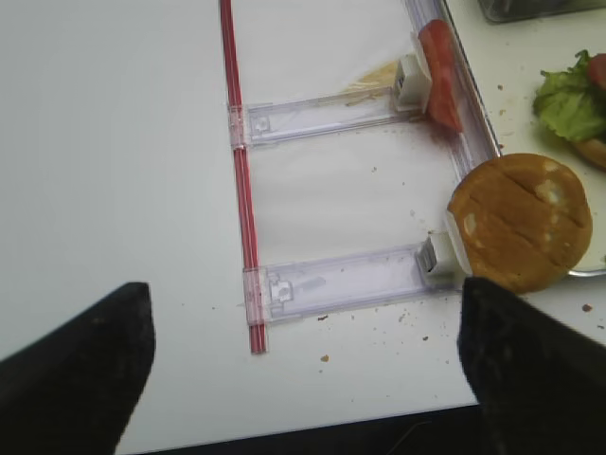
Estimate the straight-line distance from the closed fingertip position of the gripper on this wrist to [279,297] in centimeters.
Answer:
20.3

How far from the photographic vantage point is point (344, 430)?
28.8 cm

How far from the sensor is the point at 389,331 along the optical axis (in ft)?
1.00

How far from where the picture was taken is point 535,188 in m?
0.28

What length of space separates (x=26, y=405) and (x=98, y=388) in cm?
2.5

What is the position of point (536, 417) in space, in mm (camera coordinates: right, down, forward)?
(43, 39, 86)

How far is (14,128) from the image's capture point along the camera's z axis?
0.40 meters

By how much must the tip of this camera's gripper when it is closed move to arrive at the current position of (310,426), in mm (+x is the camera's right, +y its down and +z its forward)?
(3, 108, 166)

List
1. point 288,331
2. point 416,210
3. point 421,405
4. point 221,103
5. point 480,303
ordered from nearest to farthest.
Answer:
point 480,303, point 421,405, point 288,331, point 416,210, point 221,103

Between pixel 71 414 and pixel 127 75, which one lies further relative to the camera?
pixel 127 75

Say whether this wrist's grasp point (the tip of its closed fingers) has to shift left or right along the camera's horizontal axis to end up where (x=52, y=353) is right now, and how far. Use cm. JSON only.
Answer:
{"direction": "left", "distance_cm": 4.5}

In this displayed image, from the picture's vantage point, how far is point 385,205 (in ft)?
1.12

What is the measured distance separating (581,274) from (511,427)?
227mm

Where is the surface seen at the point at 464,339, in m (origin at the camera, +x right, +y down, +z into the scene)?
(0.040, 0.034, 0.117)

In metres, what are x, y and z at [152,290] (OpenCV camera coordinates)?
(-0.107, 0.060, 0.329)

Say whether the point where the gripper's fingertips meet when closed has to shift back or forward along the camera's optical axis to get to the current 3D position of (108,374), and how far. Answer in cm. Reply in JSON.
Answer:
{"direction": "back", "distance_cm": 2.5}

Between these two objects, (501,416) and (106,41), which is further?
(106,41)

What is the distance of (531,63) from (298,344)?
0.29 m

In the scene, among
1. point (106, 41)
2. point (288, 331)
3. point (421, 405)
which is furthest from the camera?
point (106, 41)

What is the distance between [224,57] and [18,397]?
1.236 feet

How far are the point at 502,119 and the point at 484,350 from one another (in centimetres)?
29.6

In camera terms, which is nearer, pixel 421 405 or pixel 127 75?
pixel 421 405

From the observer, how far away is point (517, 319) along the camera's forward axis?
0.09 m

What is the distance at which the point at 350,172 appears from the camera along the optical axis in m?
0.35

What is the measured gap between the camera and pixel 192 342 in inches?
12.31

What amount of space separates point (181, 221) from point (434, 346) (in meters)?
0.20

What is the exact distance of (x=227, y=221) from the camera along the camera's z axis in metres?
0.35
